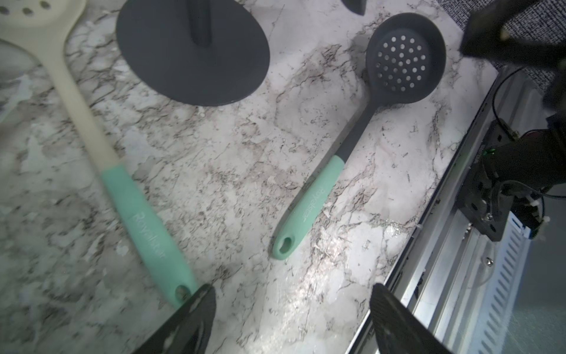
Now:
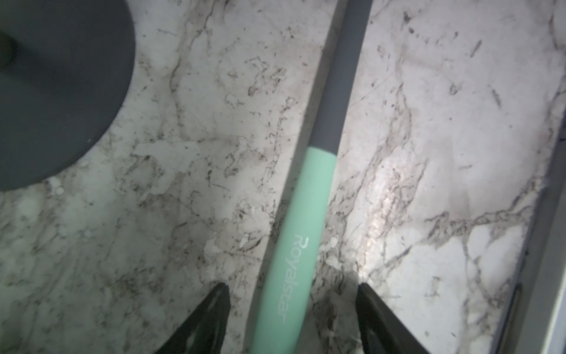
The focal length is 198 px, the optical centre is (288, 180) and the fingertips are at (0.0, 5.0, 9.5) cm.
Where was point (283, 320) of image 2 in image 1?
[304, 220]
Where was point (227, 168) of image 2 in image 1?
[291, 148]
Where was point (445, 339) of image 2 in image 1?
[366, 270]
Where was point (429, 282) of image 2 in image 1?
[365, 241]
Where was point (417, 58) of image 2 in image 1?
[383, 146]
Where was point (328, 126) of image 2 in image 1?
[344, 151]
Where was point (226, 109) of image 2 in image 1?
[299, 123]
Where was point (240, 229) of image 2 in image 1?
[288, 178]
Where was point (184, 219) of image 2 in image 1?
[262, 160]
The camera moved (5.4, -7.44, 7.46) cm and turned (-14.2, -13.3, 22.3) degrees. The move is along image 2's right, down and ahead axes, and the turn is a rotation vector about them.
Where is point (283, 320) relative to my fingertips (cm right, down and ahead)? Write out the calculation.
Match in image 1: (304, 220)
Lens distortion: small
Without the rotation = (304, 220) rotated by (14.2, 13.3, -22.3) degrees = (356, 154)
Parallax in y = 154 - 320 = -166 px
Pixels from centre = 154 - 180 = -26 px
Depth = (focal length * move down - pixels from centre * move ahead) / parallax = (198 * (-7.44) - (-26) * 7.46) / (-166) = (-1473.12 - (-193.96)) / (-166) = -1279.16 / (-166) = 7.7 cm
Right of the camera ~ -0.2 cm
Down from the camera ~ 5.1 cm
From the fingertips = (right, down, depth) - fingertips = (-0.2, 5.1, 7.7) - (0.0, 5.0, 9.5) = (-0.2, 0.1, -1.8) cm
Between the fingers? yes
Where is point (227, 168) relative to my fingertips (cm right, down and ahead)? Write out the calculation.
Match in image 1: (291, 148)
Lens distortion: small
Without the rotation = (291, 148) rotated by (14.2, 13.3, -22.3) degrees = (315, 86)
Parallax in x = 315 - 227 = 88 px
Pixels from centre = 315 - 288 = 27 px
Depth = (focal length * move right - pixels from centre * move ahead) / parallax = (198 * 5.4 - 27 * 7.46) / 88 = (1069.2 - 201.42) / 88 = 867.78 / 88 = 9.9 cm
Right of the camera = (x - centre x) * depth / focal length = (227 - 288) * 9.9 / 198 = -3.0 cm
Down from the camera = (y - centre y) * depth / focal length = (168 - 180) * 9.9 / 198 = -0.6 cm
From the fingertips = (right, down, depth) - fingertips = (-3.0, -0.6, 9.9) - (0.0, 5.0, 9.5) = (-3.0, -5.6, 0.4) cm
Between the fingers? no
